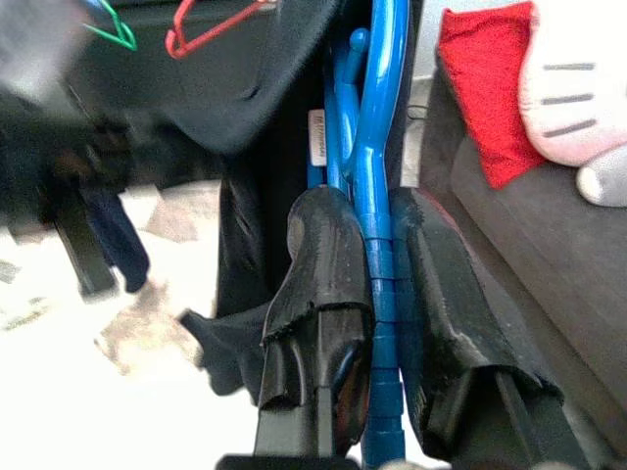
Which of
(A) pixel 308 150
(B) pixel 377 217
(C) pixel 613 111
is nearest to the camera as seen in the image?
(B) pixel 377 217

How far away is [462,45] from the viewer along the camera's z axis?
0.714m

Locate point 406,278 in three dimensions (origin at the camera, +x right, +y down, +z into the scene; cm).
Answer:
(1.6, 0.9, 7.0)

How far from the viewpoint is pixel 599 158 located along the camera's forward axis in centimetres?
58.6

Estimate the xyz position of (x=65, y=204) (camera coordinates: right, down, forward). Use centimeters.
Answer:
(-9.5, -0.9, 15.0)

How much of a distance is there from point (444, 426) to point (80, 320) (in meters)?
1.158

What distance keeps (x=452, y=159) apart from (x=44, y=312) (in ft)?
3.608

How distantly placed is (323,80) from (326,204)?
49 mm

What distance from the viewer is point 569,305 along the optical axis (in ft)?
2.002

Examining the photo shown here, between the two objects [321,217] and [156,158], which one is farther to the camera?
[156,158]

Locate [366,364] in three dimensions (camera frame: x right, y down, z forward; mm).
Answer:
(8, 21, 61)

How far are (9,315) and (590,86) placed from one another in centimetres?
137.9

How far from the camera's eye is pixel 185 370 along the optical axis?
88.9cm

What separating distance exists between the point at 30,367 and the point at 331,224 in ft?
3.719

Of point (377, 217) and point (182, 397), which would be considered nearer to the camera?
point (377, 217)

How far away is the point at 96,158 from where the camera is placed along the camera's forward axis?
0.154 m

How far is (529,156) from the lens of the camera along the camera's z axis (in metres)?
0.687

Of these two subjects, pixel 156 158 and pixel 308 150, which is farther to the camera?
pixel 156 158

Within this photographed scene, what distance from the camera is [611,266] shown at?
0.560 m

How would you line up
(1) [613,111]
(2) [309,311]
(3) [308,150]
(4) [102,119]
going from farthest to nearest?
(1) [613,111] > (4) [102,119] > (3) [308,150] > (2) [309,311]

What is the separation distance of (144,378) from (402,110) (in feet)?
3.123

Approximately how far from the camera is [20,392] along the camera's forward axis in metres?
0.882

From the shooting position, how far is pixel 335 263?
65 millimetres
